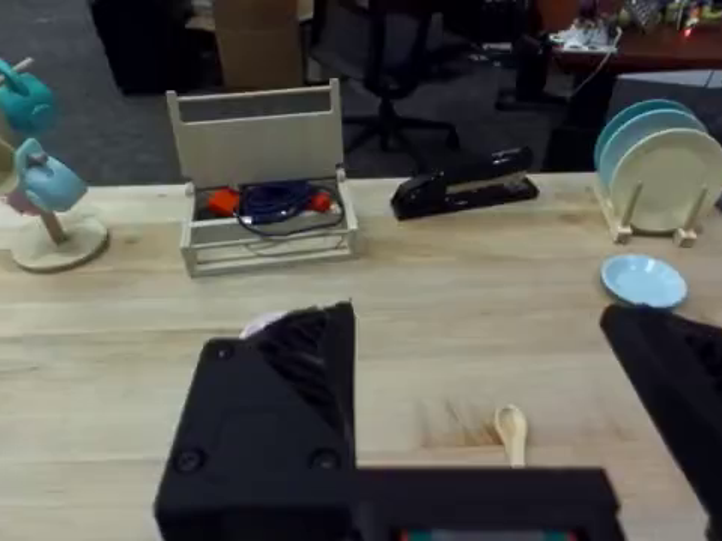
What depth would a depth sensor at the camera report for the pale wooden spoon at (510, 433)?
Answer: 43.1cm.
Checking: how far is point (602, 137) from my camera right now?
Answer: 64.8cm from the camera.
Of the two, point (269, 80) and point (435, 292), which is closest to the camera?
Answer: Point (435, 292) is nearer the lens.
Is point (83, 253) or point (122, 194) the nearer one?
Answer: The closer one is point (83, 253).
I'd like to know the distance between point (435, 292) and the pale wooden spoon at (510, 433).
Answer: Around 17.0cm, point to point.
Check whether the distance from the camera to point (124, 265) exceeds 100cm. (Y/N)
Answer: N
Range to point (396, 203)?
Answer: The camera is 64.9cm from point (396, 203).
